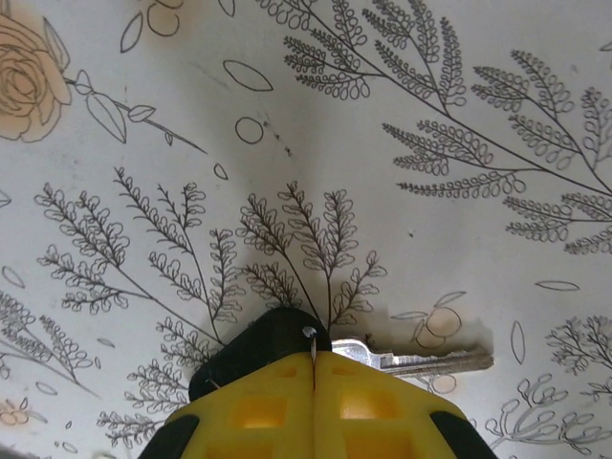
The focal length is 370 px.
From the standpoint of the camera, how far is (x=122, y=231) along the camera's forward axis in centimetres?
9.2

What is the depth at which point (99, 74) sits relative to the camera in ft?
0.262

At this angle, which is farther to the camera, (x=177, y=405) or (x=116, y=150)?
(x=177, y=405)

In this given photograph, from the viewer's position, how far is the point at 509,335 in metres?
0.099

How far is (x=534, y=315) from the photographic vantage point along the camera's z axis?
0.317 ft

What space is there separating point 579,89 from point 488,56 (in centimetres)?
2.1

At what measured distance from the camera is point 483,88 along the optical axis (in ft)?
0.258

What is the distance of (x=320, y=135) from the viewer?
83 millimetres

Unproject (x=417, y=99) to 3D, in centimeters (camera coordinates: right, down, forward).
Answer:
(2.3, -2.8, 8.0)

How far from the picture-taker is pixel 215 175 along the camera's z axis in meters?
0.087

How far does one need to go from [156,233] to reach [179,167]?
0.018m

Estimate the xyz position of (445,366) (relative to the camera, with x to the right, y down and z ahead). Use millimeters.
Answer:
(38, 38, 103)

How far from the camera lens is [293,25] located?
2.98 inches

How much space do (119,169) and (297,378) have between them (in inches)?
2.45

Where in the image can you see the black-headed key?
[251,353]

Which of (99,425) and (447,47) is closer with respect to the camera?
(447,47)

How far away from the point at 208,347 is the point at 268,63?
0.244 ft
